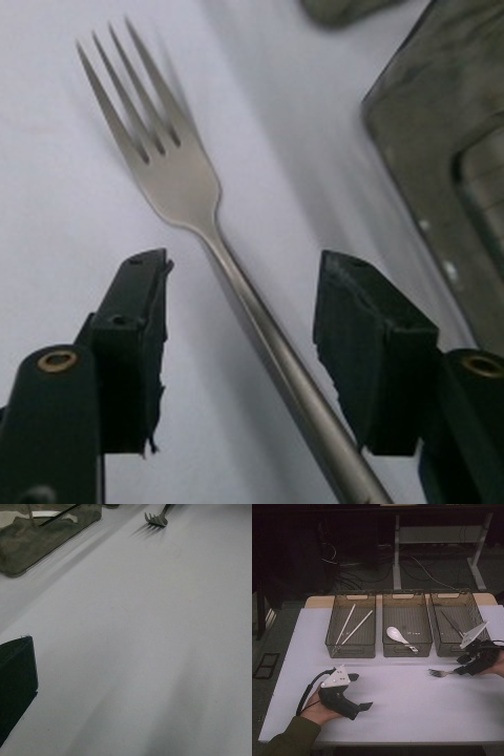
What distance is the fork at (173, 179) from the camera at? Answer: Around 0.148 m
I need to know which is nearer the camera, point (268, 135) or point (151, 467). Answer: Point (151, 467)
What's the depth of point (259, 206) in this frame? Answer: Around 0.150 m
So is point (80, 106) further from the camera than 0.2 m, would you say? Answer: Nope
Quick one: depth of point (20, 324)? Answer: Around 0.136 m
Depth reading at point (240, 393)? Answer: Around 0.139 m
